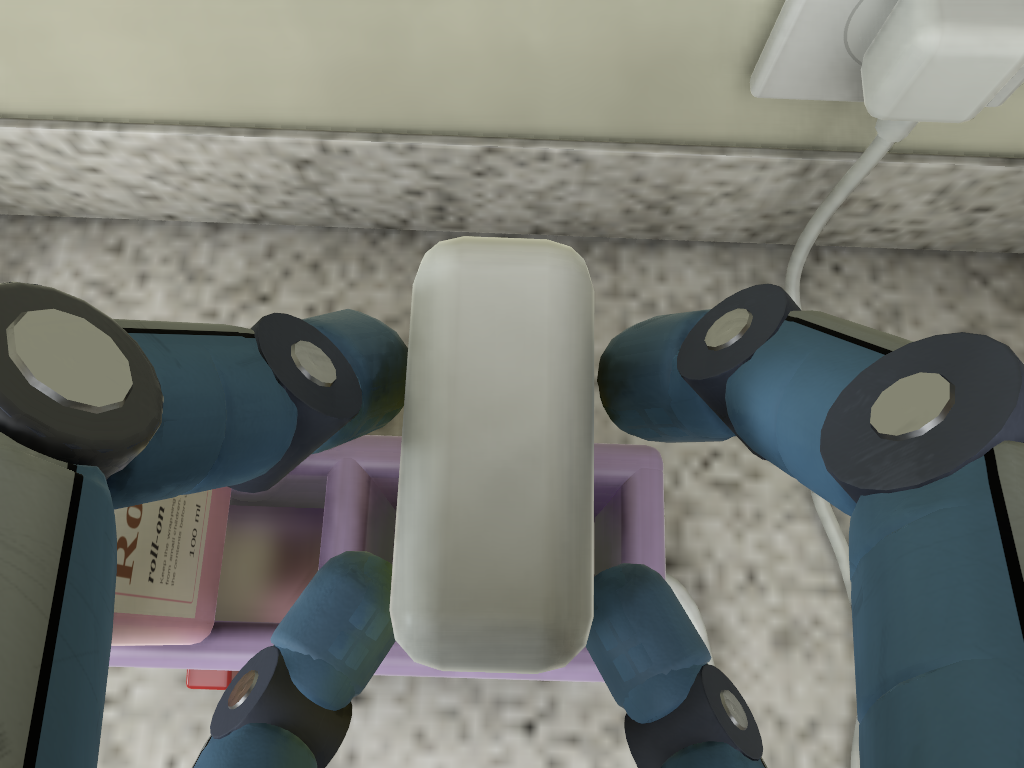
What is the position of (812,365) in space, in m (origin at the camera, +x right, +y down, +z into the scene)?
(0.031, -0.002, 0.085)

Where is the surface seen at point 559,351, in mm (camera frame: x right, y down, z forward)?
(5, -4, 93)

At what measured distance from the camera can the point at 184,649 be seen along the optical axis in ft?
0.682

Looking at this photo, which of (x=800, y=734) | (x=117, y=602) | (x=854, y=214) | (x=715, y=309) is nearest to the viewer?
(x=715, y=309)

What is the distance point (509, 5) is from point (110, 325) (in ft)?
0.686

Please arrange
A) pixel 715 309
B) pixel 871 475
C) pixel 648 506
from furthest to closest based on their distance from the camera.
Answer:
pixel 648 506 > pixel 715 309 > pixel 871 475

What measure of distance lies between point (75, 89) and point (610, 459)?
23.1 cm

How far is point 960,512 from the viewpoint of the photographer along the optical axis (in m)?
0.060

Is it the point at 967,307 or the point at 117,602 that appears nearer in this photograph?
the point at 117,602

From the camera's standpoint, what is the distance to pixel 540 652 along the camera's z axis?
8.5 centimetres

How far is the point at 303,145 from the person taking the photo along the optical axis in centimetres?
31.6

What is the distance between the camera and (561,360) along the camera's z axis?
0.093 meters

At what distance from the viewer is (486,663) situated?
8.6 centimetres

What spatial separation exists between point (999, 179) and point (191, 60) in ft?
0.982

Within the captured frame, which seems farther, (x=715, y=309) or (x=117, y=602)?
(x=117, y=602)

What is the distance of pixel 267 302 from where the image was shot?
0.369 m

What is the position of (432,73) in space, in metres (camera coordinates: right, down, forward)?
(-0.027, -0.105, 0.283)

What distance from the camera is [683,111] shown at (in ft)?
0.979

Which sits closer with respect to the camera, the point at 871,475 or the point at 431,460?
the point at 871,475

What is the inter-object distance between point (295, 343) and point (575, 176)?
24.8 centimetres

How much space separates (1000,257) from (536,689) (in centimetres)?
28.2

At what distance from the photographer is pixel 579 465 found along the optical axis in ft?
0.298

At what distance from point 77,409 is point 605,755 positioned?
0.295m
